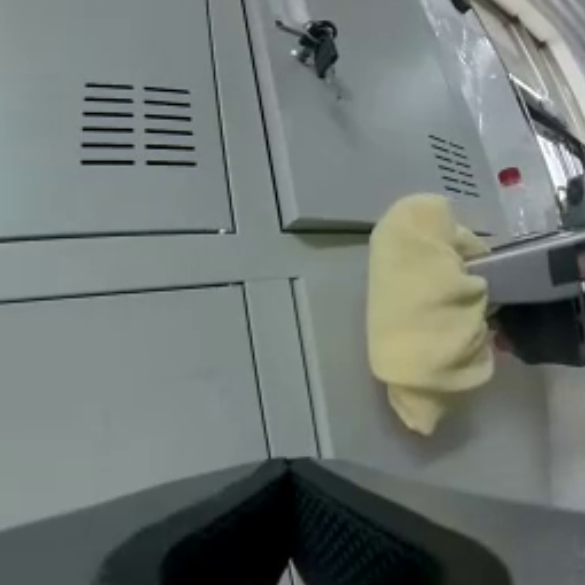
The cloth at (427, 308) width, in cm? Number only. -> 6
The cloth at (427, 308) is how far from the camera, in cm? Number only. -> 16
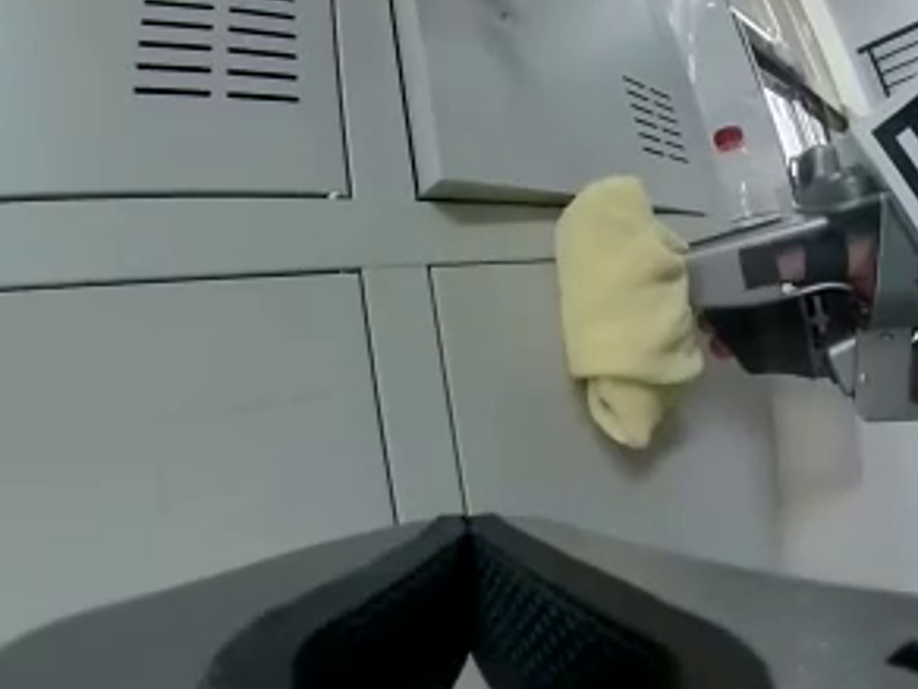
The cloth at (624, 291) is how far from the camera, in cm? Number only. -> 21
